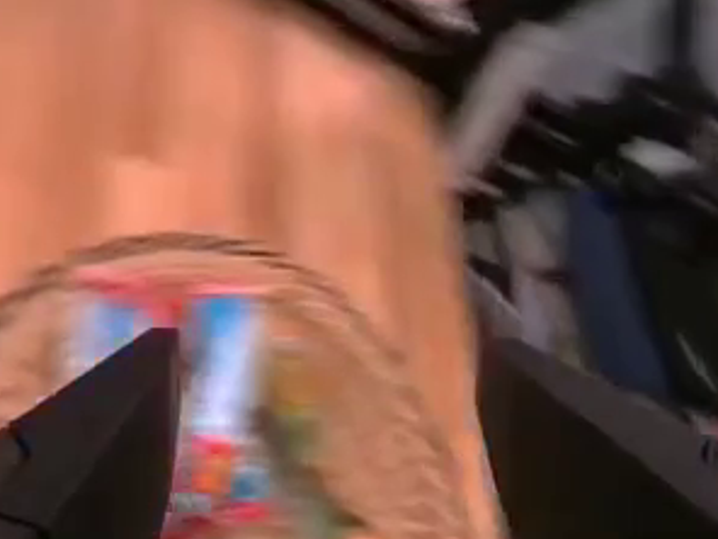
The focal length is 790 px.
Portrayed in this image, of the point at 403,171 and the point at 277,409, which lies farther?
the point at 403,171

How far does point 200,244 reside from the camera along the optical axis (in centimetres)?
45.0

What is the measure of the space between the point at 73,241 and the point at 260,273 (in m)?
0.122

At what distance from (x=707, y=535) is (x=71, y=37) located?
1.449 feet

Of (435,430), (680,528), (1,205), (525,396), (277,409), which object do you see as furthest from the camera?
(435,430)

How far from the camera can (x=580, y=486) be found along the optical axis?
0.084 metres

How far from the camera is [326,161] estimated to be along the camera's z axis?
57.0cm

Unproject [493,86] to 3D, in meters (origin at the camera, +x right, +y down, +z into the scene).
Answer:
(0.117, -0.163, 0.707)

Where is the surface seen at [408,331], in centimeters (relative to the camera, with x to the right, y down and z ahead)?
(3.3, 4.3, 56.8)

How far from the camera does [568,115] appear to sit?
906 millimetres

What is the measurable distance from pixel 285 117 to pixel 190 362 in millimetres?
228

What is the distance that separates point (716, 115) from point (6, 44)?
697mm

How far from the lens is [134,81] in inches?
17.93

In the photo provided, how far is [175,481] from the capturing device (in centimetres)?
34.8

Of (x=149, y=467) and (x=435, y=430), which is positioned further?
(x=435, y=430)

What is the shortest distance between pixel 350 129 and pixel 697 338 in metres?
1.324

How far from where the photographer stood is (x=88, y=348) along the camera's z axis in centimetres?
36.4

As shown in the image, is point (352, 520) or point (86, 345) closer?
point (86, 345)

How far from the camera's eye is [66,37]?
16.87 inches

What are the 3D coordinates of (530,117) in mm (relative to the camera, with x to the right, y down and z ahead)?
(175, -159, 836)

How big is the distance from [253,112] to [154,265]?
159mm

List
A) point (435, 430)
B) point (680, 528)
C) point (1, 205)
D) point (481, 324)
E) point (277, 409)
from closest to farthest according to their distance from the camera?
point (680, 528)
point (1, 205)
point (277, 409)
point (435, 430)
point (481, 324)

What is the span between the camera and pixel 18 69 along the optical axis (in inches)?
15.62
